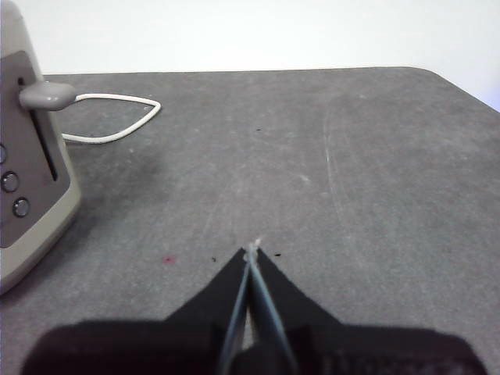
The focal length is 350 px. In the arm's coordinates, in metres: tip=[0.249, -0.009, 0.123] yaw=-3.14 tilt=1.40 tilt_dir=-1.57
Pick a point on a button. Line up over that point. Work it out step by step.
Button: pixel (9, 182)
Where the gripper would land: below the picture
Error right in the picture ~ -0.158 m
Error up in the picture ~ 0.095 m
Picture right, in the arm's axes = (cos(yaw), sin(yaw)) = (cos(-3.14), sin(-3.14)) = (-1.000, -0.002)
Picture up, in the arm's axes = (-sin(yaw), cos(yaw)) = (0.002, -1.000)
Move = error right * picture right + error up * picture up = -0.158 * (-1.000, -0.002) + 0.095 * (0.002, -1.000) = (0.158, -0.095) m
New position = tip + move = (0.249, -0.009) + (0.158, -0.095) = (0.407, -0.104) m
Length of the move = sqrt(0.158**2 + (-0.095)**2) = 0.184 m
Lined up to begin with (within 0.02 m)? 0.184 >= 0.02, so no
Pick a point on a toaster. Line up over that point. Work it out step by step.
Toaster: pixel (27, 188)
Where the gripper would land: below the picture
Error right in the picture ~ -0.157 m
Error up in the picture ~ 0.106 m
Picture right, in the arm's axes = (cos(yaw), sin(yaw)) = (cos(-3.14), sin(-3.14)) = (-1.000, -0.002)
Picture up, in the arm's axes = (-sin(yaw), cos(yaw)) = (0.002, -1.000)
Move = error right * picture right + error up * picture up = -0.157 * (-1.000, -0.002) + 0.106 * (0.002, -1.000) = (0.157, -0.106) m
New position = tip + move = (0.249, -0.009) + (0.157, -0.106) = (0.406, -0.115) m
Length of the move = sqrt(0.157**2 + (-0.106)**2) = 0.189 m
Lined up to begin with (within 0.02 m)? 0.189 >= 0.02, so no
